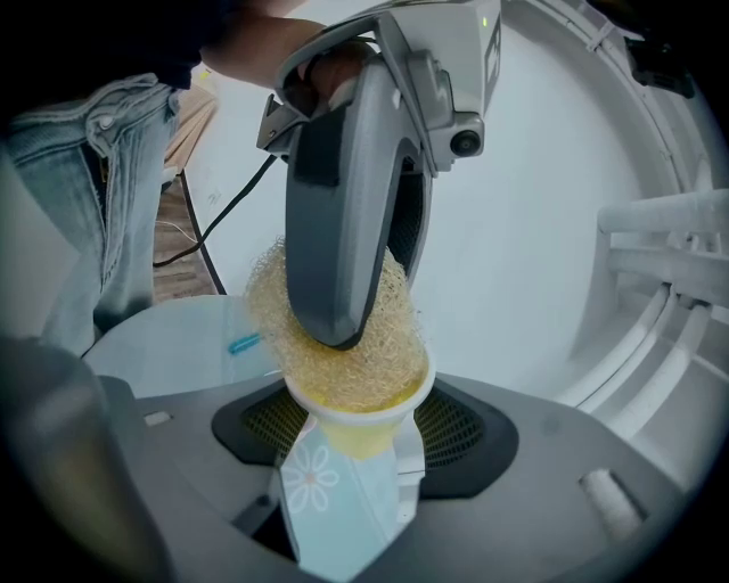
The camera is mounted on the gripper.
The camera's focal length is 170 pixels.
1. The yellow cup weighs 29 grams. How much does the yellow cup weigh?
The yellow cup weighs 29 grams.
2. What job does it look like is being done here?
Handling a scrubber at a cup
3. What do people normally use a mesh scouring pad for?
It is normally used for scrubbing dirt and stuck-on food off dishes and pans.
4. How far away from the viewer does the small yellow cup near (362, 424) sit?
44 mm.
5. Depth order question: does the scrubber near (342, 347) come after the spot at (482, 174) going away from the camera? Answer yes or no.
No.
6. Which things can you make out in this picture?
I can see a yellow cup, a mesh scrubber, a grey gripper device, a person in jeans, a black cable, white pipes and a patch of wooden floor.
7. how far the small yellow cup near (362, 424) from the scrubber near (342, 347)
34 mm.
